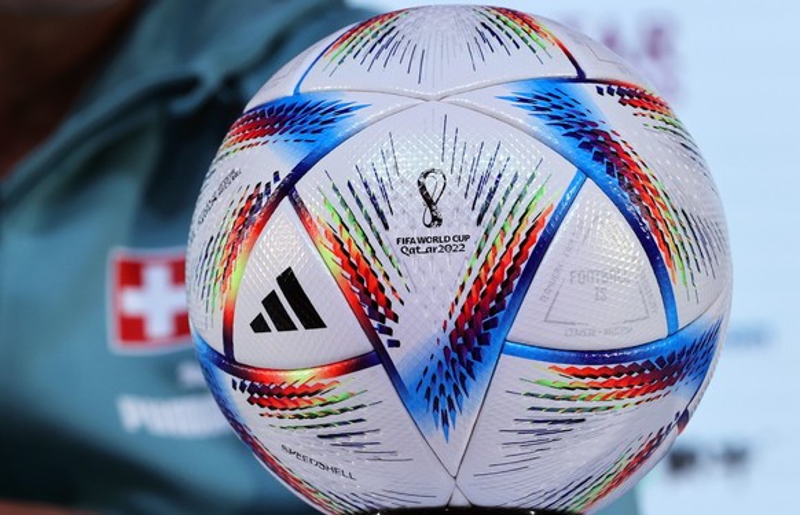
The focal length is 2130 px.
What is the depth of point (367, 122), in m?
0.832
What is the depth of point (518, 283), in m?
0.815
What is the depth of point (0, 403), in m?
1.275
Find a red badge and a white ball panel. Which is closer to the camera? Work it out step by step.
Red badge: pixel (149, 301), depth: about 127.7 cm
White ball panel: pixel (437, 52), depth: about 84.9 cm
Depths: 84.9 < 127.7
Answer: white ball panel
